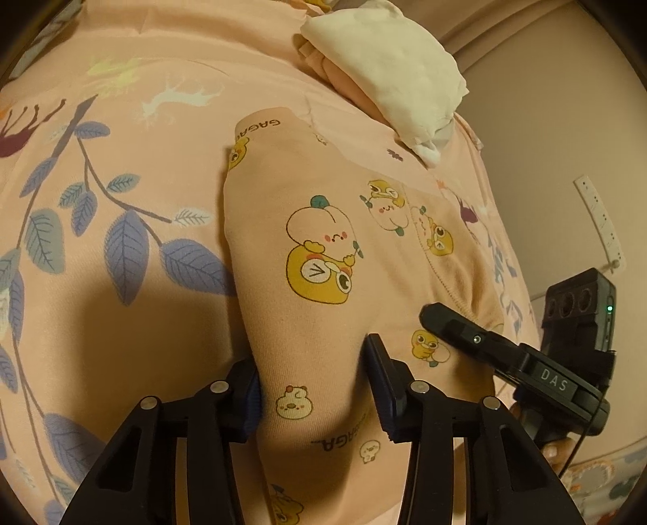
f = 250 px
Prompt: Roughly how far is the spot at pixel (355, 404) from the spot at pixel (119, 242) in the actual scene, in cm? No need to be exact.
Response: around 13 centimetres

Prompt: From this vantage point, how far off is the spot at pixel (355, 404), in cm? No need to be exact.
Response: around 10 centimetres

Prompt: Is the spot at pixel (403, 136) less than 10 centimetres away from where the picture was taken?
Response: nope

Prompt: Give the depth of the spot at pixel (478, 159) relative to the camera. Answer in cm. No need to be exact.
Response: around 56 centimetres

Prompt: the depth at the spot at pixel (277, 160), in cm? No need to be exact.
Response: around 12 centimetres

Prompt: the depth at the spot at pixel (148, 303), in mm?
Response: around 90 millimetres

